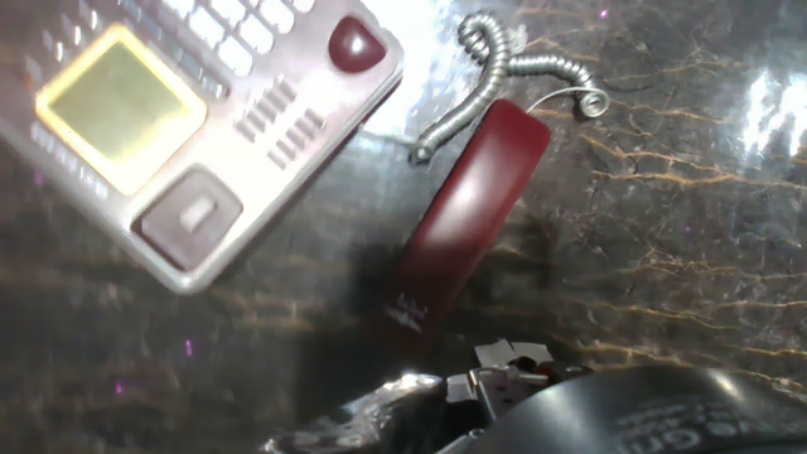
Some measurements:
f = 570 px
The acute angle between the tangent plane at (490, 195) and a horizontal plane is 5°.
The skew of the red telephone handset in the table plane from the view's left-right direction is 59°.
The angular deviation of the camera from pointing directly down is 8°.
